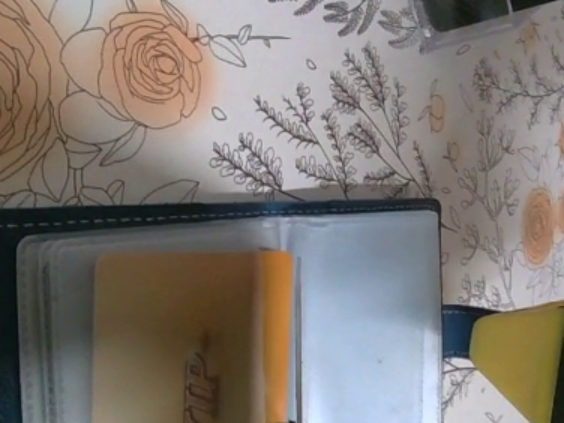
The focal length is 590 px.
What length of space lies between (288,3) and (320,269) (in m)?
0.07

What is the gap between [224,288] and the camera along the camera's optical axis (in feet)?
0.45

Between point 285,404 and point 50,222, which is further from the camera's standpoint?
point 285,404

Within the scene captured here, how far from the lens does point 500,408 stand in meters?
0.27

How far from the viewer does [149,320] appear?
125mm

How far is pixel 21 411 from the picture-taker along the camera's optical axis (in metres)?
0.11

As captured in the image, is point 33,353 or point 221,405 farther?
point 221,405

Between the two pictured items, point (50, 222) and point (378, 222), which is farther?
point (378, 222)

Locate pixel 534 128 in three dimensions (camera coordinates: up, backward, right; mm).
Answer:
(40, -281, 121)

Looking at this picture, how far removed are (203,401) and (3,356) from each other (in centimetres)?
4.5

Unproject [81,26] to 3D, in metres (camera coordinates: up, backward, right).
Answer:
(0.038, -0.123, -0.042)

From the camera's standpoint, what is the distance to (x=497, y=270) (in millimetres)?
259

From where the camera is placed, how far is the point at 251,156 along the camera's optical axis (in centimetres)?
15.7

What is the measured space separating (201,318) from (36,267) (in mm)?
38

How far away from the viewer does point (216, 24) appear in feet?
0.48

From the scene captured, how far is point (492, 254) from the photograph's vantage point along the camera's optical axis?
25.5 cm

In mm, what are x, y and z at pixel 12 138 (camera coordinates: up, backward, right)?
(14, -114, -52)

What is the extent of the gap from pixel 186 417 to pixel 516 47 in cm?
22.0

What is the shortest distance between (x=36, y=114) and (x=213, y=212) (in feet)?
0.15

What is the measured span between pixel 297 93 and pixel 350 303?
0.208ft

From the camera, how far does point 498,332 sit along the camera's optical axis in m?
0.18

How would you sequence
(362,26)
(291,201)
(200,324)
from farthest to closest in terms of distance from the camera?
(362,26) > (291,201) > (200,324)

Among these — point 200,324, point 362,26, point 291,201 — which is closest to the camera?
point 200,324
